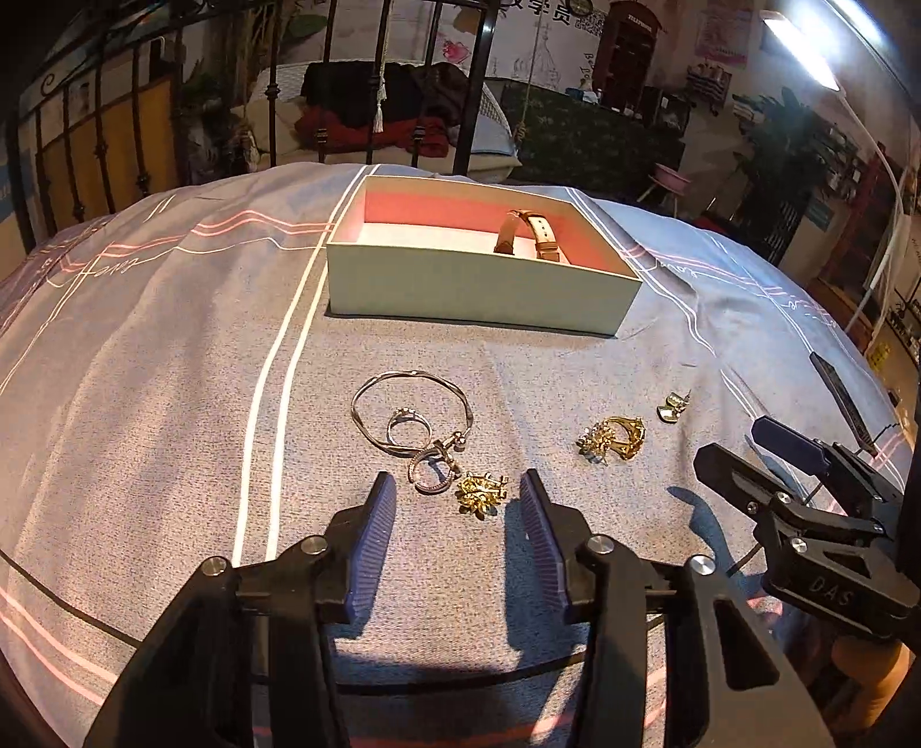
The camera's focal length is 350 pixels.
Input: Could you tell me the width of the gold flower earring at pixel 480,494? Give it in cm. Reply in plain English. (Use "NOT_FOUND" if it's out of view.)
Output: The gold flower earring at pixel 480,494: about 2.0 cm.
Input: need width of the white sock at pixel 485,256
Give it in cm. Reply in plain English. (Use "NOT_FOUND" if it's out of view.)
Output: NOT_FOUND
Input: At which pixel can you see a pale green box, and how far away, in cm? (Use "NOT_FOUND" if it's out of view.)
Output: 483,287, 20.2 cm
